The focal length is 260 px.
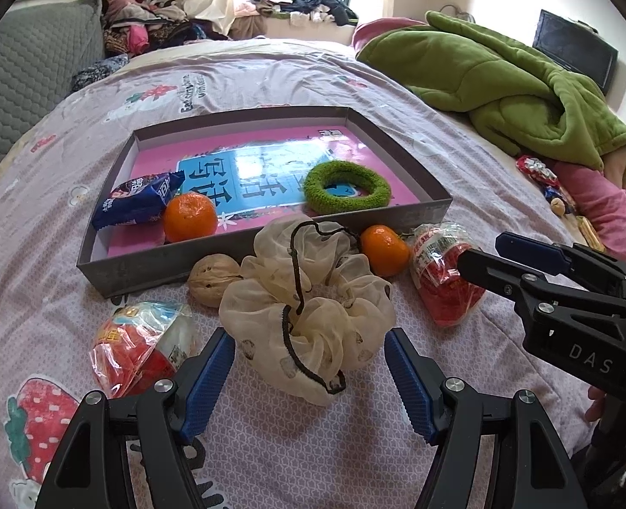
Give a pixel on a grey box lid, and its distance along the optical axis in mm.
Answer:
(407, 219), 206 mm

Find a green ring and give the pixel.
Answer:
(346,186)

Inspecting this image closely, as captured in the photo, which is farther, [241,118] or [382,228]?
[241,118]

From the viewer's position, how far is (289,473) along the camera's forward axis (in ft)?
0.33

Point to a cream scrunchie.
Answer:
(313, 307)

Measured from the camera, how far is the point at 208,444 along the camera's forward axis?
0.335 feet

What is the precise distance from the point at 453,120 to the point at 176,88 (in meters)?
0.64

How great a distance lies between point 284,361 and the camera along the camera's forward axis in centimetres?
9.6

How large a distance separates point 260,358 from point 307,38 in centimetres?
303.7

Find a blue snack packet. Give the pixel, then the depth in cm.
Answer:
(139,200), 16.1 cm

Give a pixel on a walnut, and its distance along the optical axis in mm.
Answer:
(212, 284), 144 mm

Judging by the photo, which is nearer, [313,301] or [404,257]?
[313,301]

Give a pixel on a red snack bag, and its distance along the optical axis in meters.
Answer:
(444,281), 0.147 meters

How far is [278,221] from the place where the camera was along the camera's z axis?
14.1cm

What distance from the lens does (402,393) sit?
9.0cm

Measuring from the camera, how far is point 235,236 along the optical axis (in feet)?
0.52

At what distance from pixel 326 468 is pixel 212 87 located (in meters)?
0.60

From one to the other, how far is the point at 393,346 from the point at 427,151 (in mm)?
323

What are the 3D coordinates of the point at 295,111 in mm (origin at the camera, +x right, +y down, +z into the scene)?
(-24, -196, 325)

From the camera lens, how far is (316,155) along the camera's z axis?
0.939 feet

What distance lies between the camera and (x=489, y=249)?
0.741 ft

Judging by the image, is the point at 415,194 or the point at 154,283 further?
the point at 415,194

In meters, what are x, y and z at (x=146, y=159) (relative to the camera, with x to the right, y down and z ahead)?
(-0.200, -0.116, 0.259)
